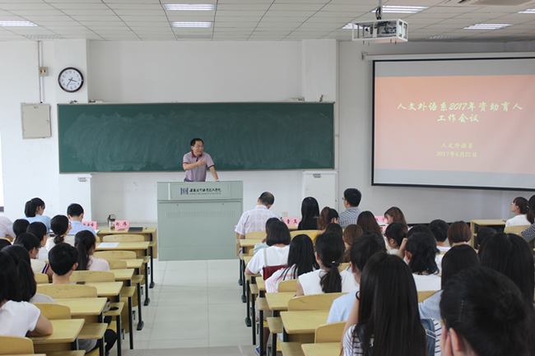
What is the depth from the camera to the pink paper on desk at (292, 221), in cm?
496.5
